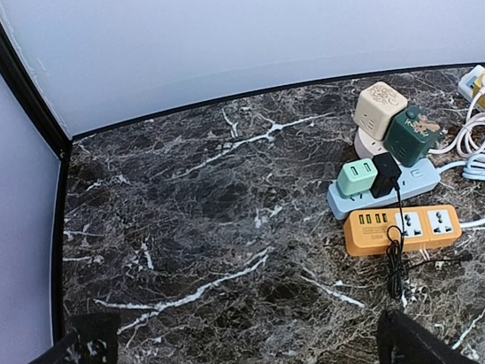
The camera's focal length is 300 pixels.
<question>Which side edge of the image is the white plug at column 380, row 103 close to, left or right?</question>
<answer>Right.</answer>
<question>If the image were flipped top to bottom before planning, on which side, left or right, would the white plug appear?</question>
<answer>Right.</answer>
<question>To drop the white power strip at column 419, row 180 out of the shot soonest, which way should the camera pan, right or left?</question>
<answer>Left.</answer>
